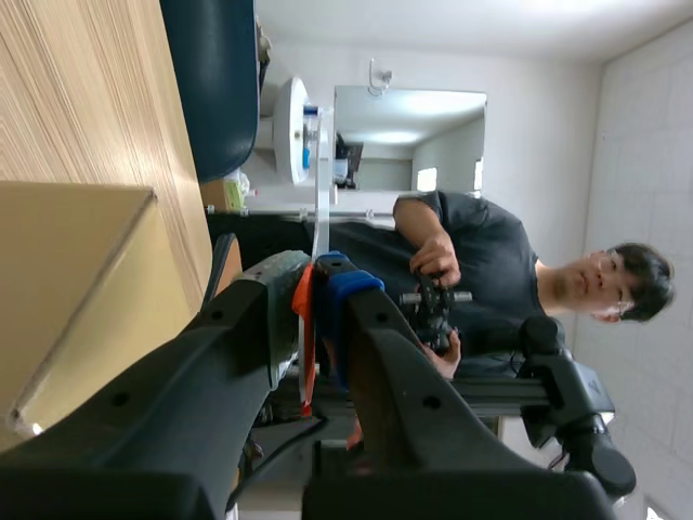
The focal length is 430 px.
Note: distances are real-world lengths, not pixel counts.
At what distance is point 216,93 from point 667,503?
2.570 meters

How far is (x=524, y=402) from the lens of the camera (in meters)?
0.864

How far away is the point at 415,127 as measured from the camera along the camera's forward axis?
9.304ft

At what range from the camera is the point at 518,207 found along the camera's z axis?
101.08 inches

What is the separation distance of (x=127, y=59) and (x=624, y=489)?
0.944 metres

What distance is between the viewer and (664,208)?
200.1 centimetres

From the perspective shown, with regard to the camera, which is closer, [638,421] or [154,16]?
[154,16]

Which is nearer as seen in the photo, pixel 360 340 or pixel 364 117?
pixel 360 340

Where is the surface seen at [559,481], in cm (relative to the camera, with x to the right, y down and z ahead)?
(2.1, 2.3, 4.3)

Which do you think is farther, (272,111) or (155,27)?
(272,111)

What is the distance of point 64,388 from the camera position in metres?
0.117

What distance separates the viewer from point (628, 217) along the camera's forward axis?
7.308ft

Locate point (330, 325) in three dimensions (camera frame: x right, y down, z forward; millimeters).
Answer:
(-6, 17, 106)

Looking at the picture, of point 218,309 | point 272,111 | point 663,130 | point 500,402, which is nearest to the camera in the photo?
point 218,309

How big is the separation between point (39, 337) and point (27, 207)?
0.067 m

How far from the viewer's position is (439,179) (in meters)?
3.049

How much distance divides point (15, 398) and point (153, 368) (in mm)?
59

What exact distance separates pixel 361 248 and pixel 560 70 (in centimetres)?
215.8

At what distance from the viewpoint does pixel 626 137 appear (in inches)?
88.27

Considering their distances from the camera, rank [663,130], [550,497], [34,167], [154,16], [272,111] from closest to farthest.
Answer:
1. [550,497]
2. [34,167]
3. [154,16]
4. [663,130]
5. [272,111]

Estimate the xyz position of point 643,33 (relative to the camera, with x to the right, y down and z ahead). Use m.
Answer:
(1.419, -1.094, 2.042)

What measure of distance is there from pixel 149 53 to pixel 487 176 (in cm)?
239.7

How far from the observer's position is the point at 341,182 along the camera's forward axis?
2.676m
